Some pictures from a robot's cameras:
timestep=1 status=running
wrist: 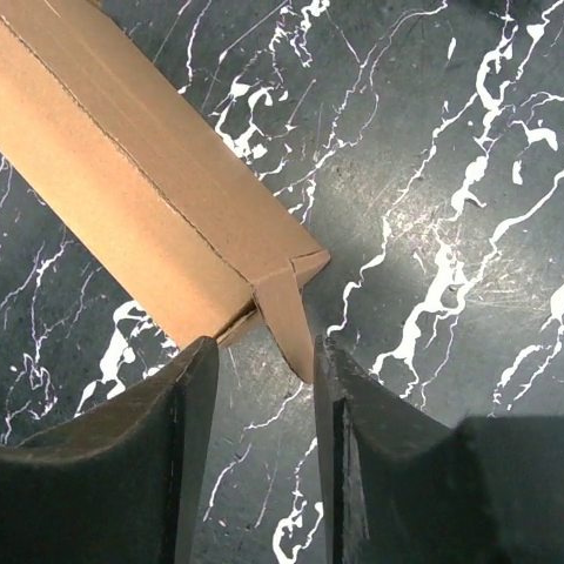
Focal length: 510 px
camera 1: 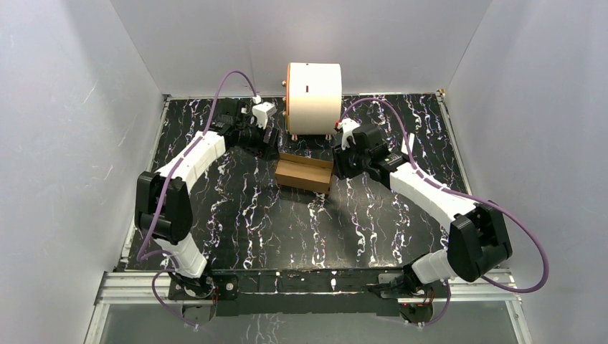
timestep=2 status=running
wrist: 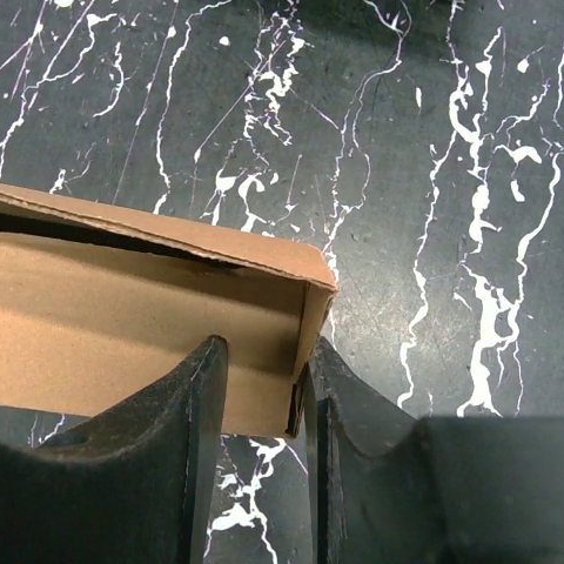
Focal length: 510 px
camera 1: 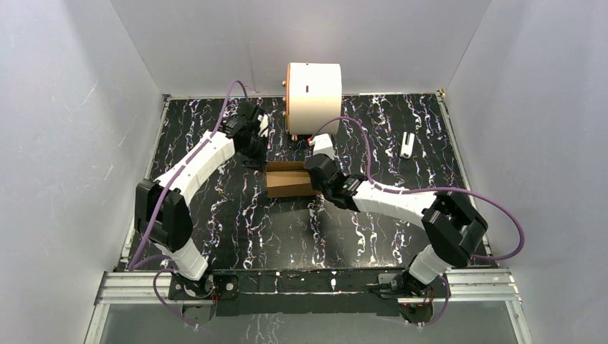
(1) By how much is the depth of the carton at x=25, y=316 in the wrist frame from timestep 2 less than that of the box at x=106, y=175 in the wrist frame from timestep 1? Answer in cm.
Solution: 2.9
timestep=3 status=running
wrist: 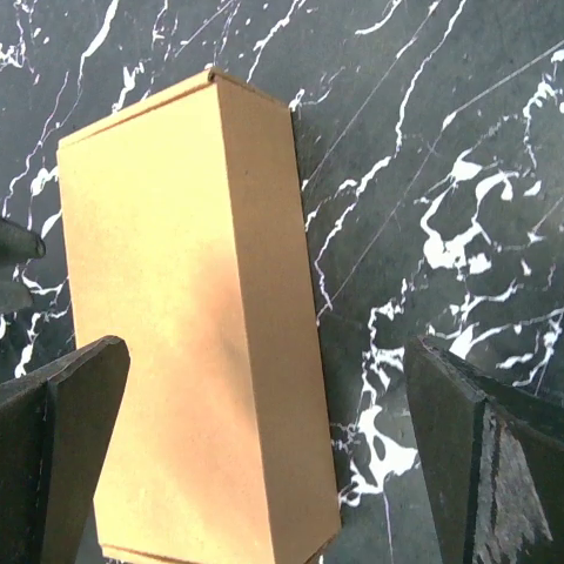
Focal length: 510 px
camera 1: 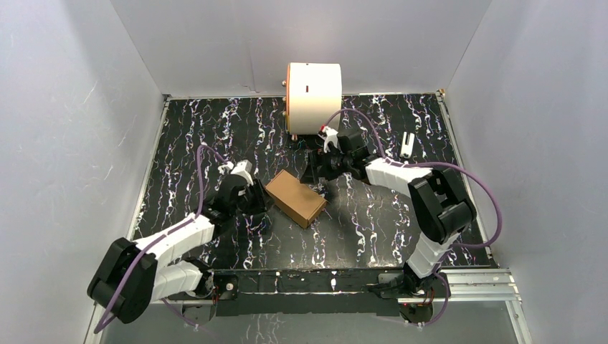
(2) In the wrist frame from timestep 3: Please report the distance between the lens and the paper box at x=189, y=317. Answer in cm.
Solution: 18.5
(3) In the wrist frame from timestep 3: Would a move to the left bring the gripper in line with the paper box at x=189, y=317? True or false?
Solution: true
